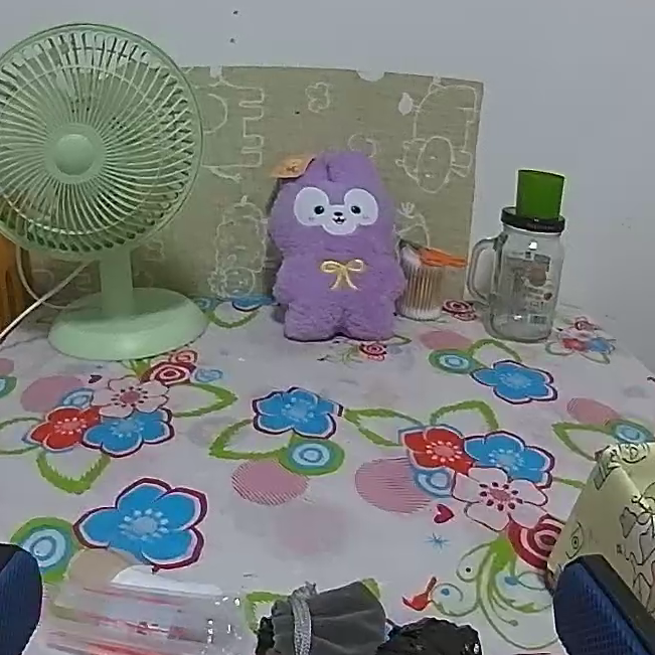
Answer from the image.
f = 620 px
What's the minimum gripper opening that fits around the purple plush toy? [cm] Roughly is fine. 12 cm
Nearer to camera: the fan seen at (84,117), or the purple plush toy? the fan
